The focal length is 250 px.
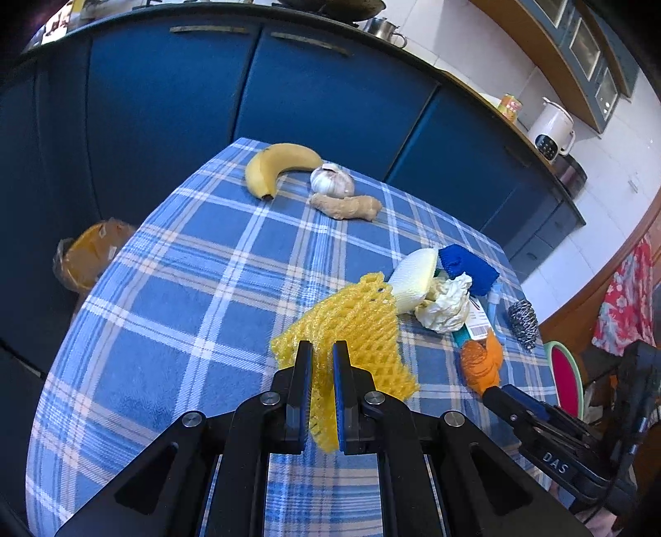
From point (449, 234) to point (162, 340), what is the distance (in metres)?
0.40

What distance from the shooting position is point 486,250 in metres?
0.40

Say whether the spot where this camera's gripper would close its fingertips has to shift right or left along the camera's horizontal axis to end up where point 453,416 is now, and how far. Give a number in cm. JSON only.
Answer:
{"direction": "right", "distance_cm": 4.1}

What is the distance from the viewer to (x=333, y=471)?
123 mm

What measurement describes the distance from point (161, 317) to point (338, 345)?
0.12m

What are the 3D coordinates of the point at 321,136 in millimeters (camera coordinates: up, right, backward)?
(311, -7, -485)

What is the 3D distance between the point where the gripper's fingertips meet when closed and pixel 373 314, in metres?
0.03

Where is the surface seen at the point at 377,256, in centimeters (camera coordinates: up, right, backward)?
(2.7, 5.5, -26.4)

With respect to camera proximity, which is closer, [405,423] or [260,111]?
[405,423]

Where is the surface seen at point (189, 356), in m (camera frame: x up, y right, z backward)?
(-0.046, -0.084, -0.138)

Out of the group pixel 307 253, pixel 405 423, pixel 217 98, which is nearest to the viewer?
pixel 405 423

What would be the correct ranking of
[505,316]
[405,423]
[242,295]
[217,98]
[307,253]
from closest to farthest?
[405,423]
[242,295]
[307,253]
[505,316]
[217,98]

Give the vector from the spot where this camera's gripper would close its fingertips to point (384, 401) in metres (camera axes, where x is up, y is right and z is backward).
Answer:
(-0.005, 0.020, 0.053)

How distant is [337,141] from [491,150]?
446mm

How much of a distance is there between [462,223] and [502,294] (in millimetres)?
172

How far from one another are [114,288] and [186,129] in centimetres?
43.4

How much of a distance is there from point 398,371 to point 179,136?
22.36 inches

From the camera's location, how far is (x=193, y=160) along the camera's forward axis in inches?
18.20

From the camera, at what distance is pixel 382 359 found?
14.0cm

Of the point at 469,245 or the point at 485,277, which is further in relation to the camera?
the point at 469,245

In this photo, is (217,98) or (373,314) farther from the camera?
(217,98)

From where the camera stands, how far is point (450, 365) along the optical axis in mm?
204

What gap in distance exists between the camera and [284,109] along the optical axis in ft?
1.39

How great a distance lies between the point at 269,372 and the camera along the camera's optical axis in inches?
5.99

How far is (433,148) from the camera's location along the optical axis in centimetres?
53.0

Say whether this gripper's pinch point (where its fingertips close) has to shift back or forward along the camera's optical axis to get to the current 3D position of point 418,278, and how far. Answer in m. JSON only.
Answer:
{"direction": "forward", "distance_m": 0.058}

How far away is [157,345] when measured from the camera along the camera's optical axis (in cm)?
13.3
